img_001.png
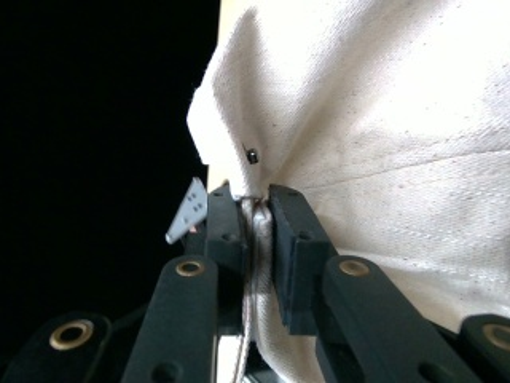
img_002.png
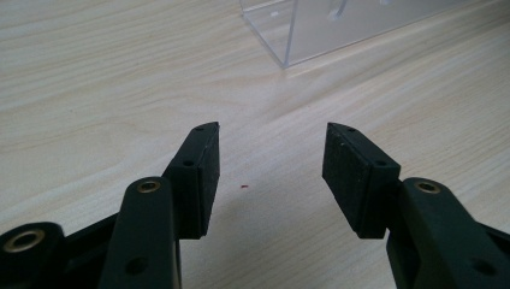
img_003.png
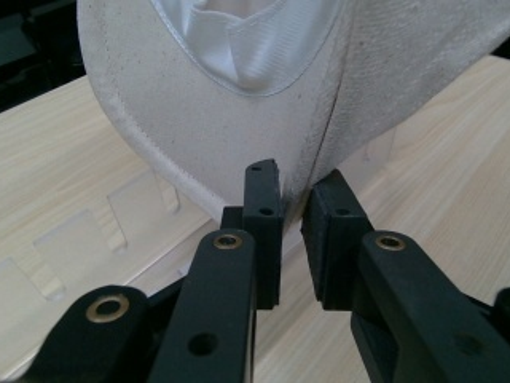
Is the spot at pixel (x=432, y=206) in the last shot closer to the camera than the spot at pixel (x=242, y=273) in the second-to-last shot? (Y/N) N
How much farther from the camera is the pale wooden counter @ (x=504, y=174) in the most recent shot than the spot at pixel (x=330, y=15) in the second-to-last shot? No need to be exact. 0.10 meters
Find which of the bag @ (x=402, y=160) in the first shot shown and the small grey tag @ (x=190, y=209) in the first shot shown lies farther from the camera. the small grey tag
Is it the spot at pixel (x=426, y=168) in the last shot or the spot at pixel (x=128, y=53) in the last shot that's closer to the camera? the spot at pixel (x=128, y=53) in the last shot
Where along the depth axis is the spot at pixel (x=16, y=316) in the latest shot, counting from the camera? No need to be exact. 0.18 meters
